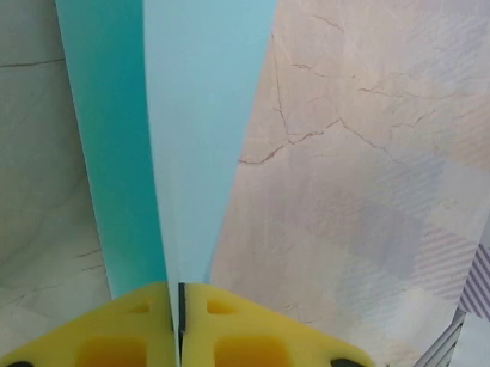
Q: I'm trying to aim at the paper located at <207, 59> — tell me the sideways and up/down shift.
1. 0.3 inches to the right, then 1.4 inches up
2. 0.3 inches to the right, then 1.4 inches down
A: 1.
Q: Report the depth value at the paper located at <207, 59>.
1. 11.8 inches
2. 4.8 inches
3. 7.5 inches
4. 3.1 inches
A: 2.
